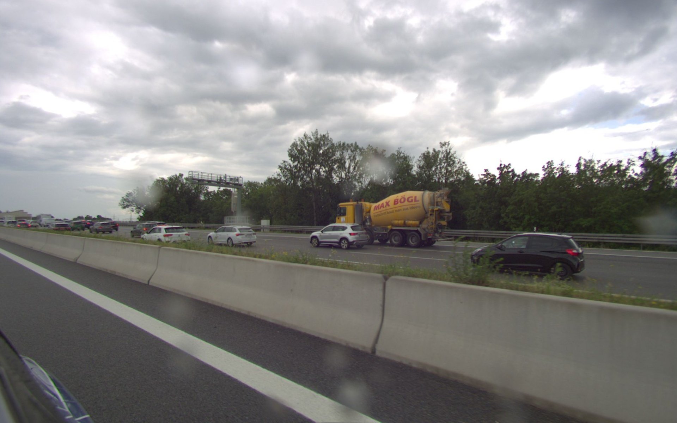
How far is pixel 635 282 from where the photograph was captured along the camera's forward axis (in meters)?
10.6

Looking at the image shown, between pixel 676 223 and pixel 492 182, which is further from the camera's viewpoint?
pixel 492 182

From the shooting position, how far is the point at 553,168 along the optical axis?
50947 mm

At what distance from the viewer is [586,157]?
162ft

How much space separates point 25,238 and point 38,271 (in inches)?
505

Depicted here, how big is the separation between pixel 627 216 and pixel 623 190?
8.16 metres

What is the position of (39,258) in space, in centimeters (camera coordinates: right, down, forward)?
(-1077, 172, 1290)

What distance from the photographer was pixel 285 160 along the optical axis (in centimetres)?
7056

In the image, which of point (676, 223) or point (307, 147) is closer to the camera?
point (676, 223)

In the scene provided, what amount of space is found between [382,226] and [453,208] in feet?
17.8

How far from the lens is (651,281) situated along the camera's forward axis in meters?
10.9

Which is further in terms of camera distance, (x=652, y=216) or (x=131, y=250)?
(x=652, y=216)

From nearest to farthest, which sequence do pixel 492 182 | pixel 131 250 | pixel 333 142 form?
pixel 131 250 < pixel 492 182 < pixel 333 142

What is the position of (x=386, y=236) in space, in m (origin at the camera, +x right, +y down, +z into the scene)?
(3.74, 1.75, 24.48)

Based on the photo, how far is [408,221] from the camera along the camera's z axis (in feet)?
76.9

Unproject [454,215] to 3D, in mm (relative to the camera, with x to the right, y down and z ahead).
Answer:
(7707, 319, 22383)

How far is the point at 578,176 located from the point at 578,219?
5751mm

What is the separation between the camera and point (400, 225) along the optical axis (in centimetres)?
2383

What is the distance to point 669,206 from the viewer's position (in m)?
45.8

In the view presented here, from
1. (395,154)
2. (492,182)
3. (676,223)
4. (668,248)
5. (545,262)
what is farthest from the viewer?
(395,154)

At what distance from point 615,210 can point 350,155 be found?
47.3 metres

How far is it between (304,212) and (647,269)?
68.2 m

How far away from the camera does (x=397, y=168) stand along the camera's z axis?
66869mm
